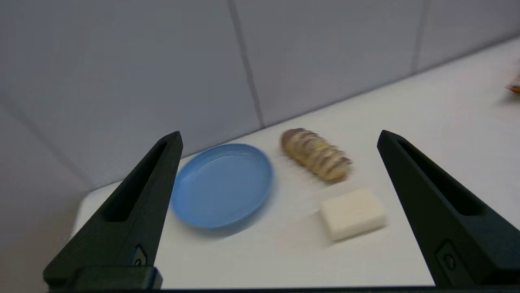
width across the loaf @ x=316, y=154 = 6.5 centimetres.
the loaf @ x=316, y=154 max extent = 15.2 centimetres.
